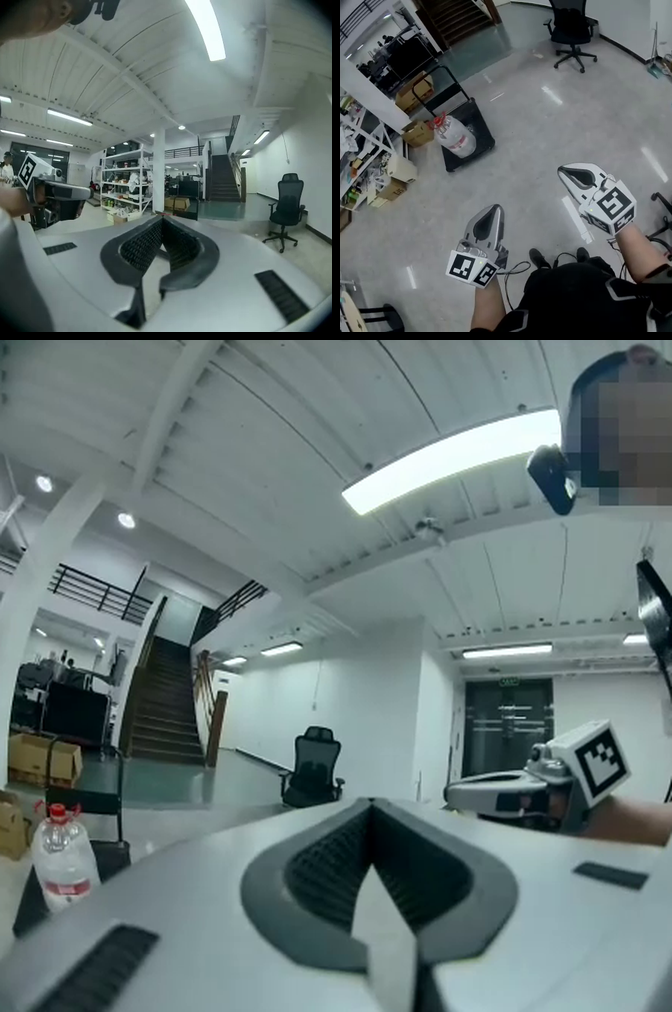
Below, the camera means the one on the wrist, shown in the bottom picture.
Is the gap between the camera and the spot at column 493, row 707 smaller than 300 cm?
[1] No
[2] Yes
1
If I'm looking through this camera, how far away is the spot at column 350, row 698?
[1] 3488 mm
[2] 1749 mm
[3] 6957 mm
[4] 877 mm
1
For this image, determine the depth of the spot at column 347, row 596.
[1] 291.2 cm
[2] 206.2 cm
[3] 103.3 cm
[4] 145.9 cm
1
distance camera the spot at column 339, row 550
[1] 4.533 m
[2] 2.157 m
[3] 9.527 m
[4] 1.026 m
2
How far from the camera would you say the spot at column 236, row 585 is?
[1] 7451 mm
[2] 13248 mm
1
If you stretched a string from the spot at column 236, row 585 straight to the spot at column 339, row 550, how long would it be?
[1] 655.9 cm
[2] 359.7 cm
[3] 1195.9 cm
1
